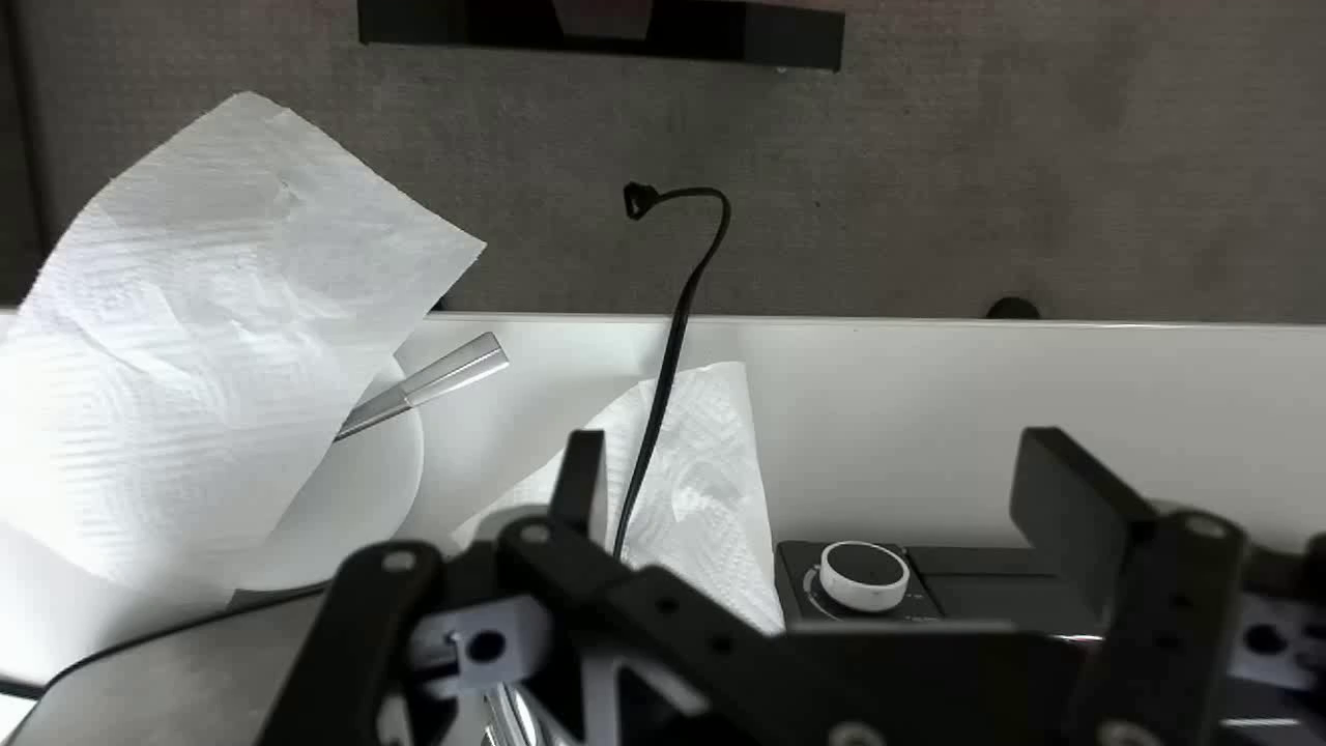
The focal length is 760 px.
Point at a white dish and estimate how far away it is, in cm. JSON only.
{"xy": [347, 511], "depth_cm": 41.0}
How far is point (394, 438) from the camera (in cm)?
40.6
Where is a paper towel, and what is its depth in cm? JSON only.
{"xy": [251, 267], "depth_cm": 33.1}
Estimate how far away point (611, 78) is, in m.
1.12
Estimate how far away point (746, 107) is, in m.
1.14
